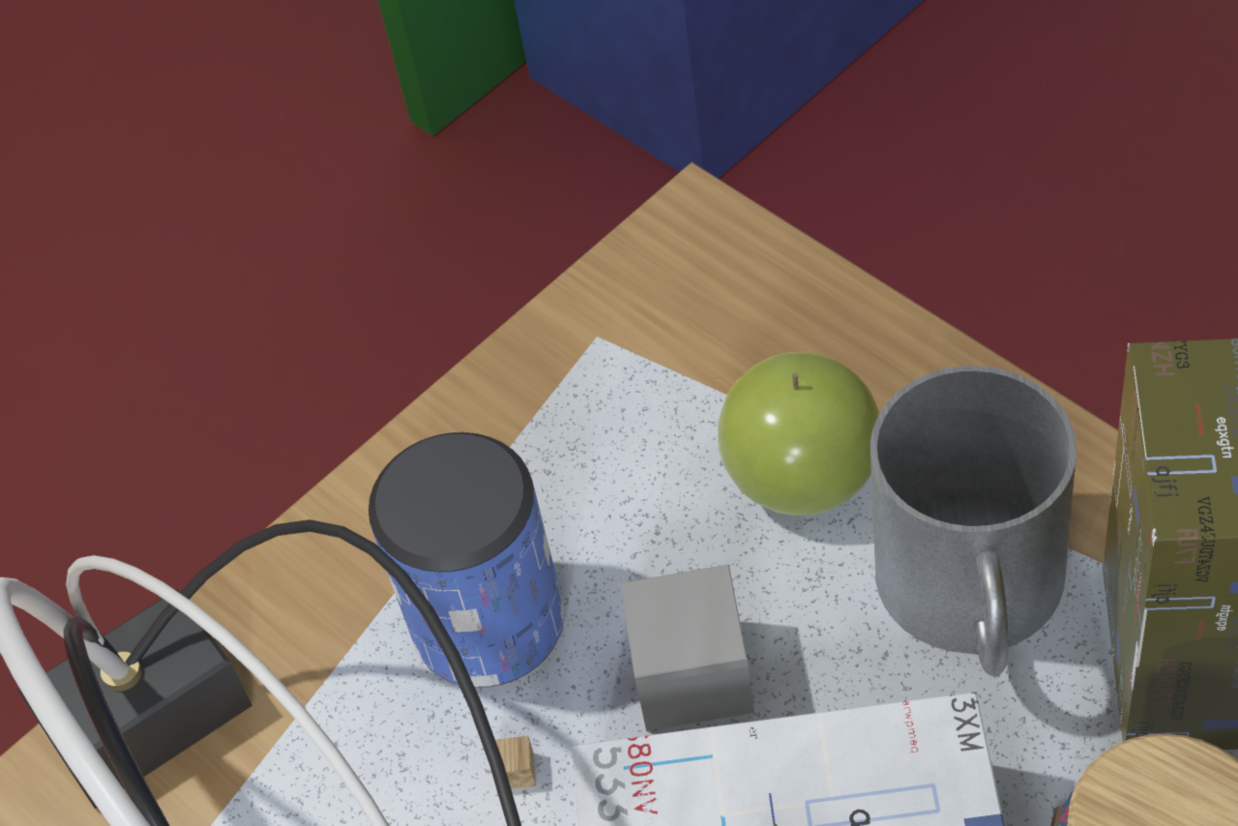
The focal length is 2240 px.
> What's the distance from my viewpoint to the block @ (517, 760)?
Somewhere near 101.0 cm.
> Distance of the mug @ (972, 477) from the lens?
The camera is 107.1 cm from the mug @ (972, 477).
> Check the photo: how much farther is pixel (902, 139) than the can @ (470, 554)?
121.0 cm, approximately.
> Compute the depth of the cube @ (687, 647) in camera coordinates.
About 99.6 cm from the camera.
